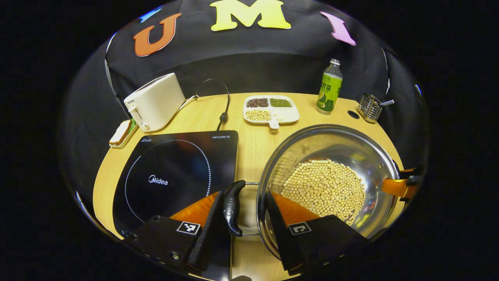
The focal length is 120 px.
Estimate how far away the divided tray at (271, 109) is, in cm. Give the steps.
Real size ≈ 15.7 cm
Opposite edges: (243, 111), (299, 113)
Apparent size = √((299 - 243)² + (113 - 111)²) = 56 px
Depth = focal length × real size / apparent size = 120 × 15.7 / 56 = 33.6 cm
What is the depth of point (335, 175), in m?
0.179
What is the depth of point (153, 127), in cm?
30.3
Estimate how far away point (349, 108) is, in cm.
35.2
